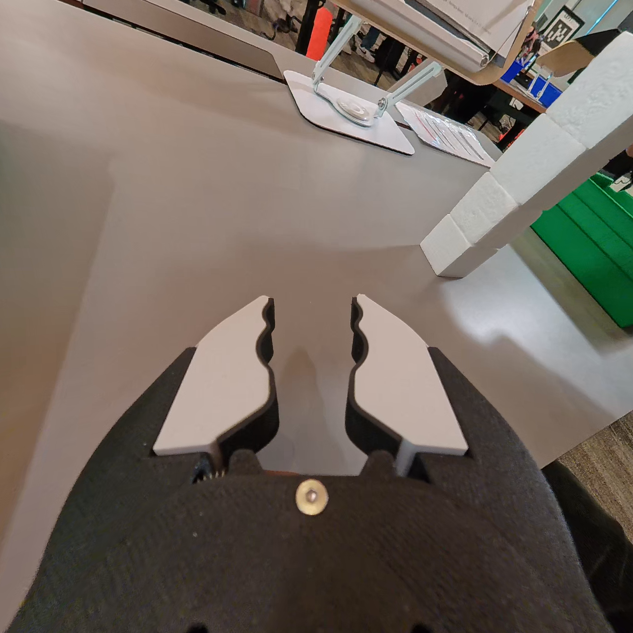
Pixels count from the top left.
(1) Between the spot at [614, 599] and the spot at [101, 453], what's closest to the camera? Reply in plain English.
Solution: The nearer one is the spot at [101, 453].
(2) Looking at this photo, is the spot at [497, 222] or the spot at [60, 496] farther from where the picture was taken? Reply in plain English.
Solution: The farther one is the spot at [497, 222].
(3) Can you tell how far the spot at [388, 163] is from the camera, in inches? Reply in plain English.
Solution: 16.6 inches or so.
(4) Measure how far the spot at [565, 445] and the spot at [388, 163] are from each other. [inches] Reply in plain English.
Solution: I'd say 16.5 inches.
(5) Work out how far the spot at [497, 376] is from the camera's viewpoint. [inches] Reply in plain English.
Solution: I'd estimate 10.0 inches.
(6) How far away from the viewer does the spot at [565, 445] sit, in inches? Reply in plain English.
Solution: I'd estimate 9.4 inches.
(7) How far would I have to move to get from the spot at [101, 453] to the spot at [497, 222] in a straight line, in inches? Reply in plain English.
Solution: That's roughly 12.2 inches.
